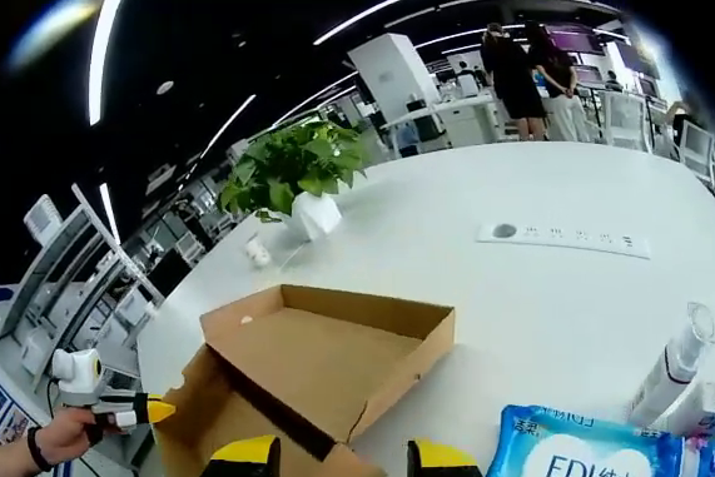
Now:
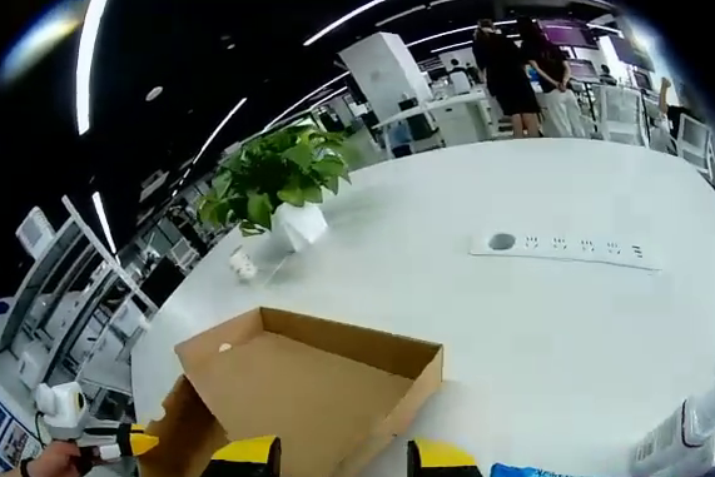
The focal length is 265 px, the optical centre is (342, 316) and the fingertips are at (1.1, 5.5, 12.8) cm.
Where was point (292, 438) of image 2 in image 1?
[311, 400]
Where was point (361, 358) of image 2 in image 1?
[377, 325]
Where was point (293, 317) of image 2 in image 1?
[315, 291]
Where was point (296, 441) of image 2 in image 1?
[314, 402]
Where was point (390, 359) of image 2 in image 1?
[405, 324]
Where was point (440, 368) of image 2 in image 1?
[453, 326]
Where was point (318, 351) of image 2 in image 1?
[337, 321]
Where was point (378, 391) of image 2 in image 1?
[394, 351]
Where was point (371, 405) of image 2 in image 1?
[387, 363]
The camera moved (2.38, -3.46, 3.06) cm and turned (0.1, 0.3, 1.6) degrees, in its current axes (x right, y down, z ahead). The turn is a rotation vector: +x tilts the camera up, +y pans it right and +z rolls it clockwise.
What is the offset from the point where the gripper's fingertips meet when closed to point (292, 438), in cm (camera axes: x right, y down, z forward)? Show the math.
Match in image 1: (311, 400)
Lens distortion: too large to triangulate
Depth by eye: about 19.9 cm
Right of the camera: about -4.1 cm
Down from the camera: about 10.1 cm
Offset = (right, down, depth) - fingertips = (-4.1, 10.1, 19.9) - (1.1, 5.5, 12.8) = (-5.2, 4.6, 7.1) cm
Is that point where the fingertips would close? no
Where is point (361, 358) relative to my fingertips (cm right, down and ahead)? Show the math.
Match in image 1: (377, 325)
Lens distortion: small
Without the rotation = (377, 325) rotated by (-0.1, -0.3, -1.6) degrees = (376, 324)
Shift in y = 324 - 358 = -34 px
Pixels from centre = 324 - 316 = 8 px
Depth = (focal length * move down - pixels from centre * move ahead) / shift = (265 * (-3.46) - 8 * 3.06) / (-34) = (-916.9 - 24.48) / (-34) = -941.38 / (-34) = 27.7 cm
Right of the camera = (x - centre x) * depth / focal length = (361 - 342) * 27.7 / 265 = 2.0 cm
Down from the camera = (y - centre y) * depth / focal length = (358 - 316) * 27.7 / 265 = 4.4 cm
Offset = (right, down, depth) - fingertips = (2.0, 4.4, 27.7) - (1.1, 5.5, 12.8) = (0.9, -1.1, 14.9) cm
Is that point where the fingertips would close? no
